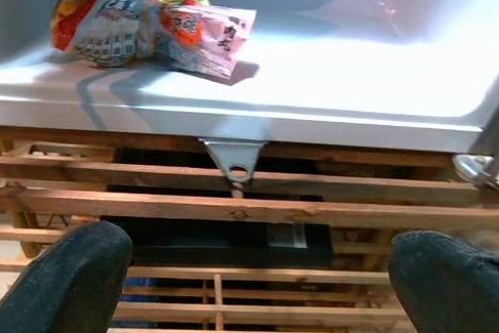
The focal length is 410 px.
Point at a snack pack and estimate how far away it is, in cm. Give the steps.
Pixel: (107, 23)
Opposite edges: (56, 7), (251, 27)
Size in pixels = √((251 - 56)² + (27 - 7)²) = 196 px
Physical size ≈ 13.1 cm
Depth = focal length · physical size / size in pixels = 410 · 13.1 / 196 = 27.4 cm
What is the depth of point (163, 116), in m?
0.290
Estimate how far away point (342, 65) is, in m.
0.329
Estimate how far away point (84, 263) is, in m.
0.073
